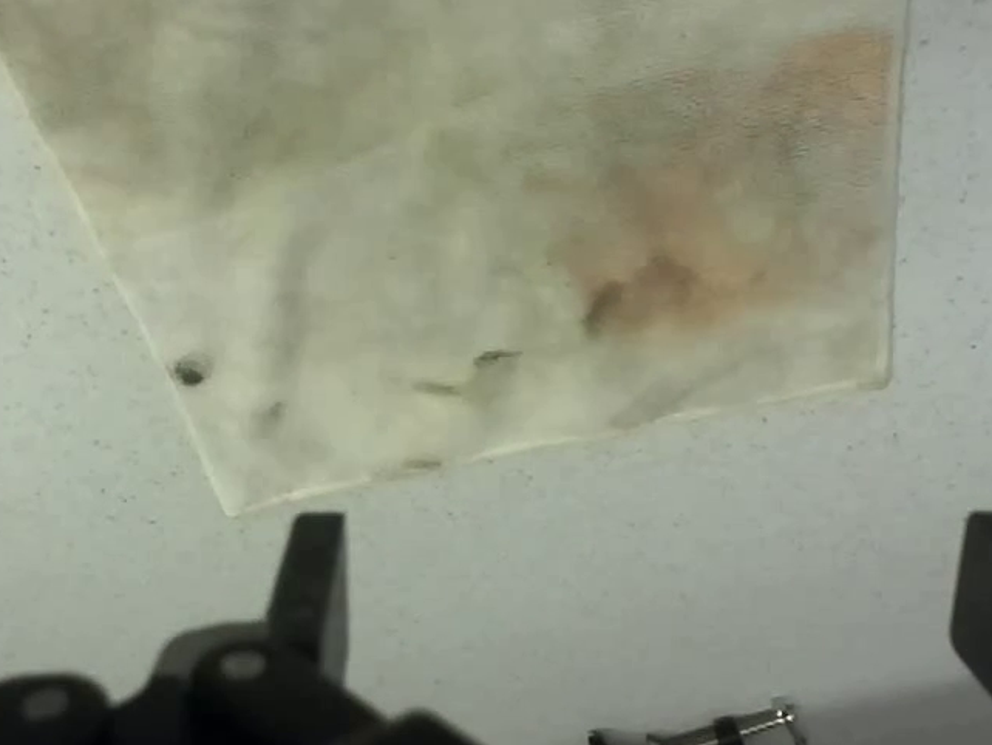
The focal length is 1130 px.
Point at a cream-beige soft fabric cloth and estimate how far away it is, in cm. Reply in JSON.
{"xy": [461, 90], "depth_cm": 38.3}
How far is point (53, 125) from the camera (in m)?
0.387
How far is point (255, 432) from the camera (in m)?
0.485
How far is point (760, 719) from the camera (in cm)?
65.4
